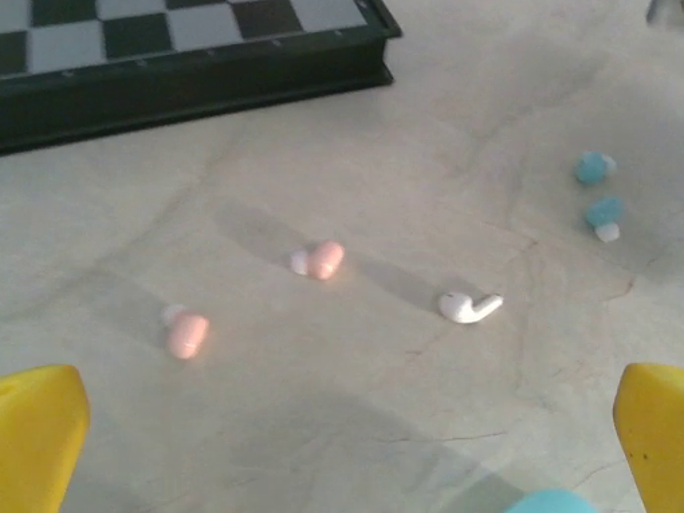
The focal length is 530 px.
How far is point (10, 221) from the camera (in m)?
0.279
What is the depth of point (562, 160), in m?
0.335
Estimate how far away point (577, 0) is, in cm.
45.0
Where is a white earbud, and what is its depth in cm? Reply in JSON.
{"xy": [456, 307], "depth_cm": 26.1}
